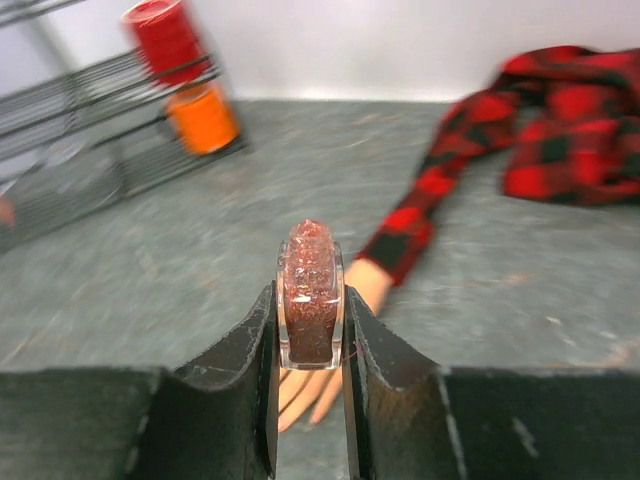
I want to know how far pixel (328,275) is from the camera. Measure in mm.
I'd say 111 mm.

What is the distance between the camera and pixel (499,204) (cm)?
Estimated at 48.9 cm.

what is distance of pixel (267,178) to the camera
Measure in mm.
I'd say 592 mm.

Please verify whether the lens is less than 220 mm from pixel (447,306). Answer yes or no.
no

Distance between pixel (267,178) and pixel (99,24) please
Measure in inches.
Straight line: 19.4 in.

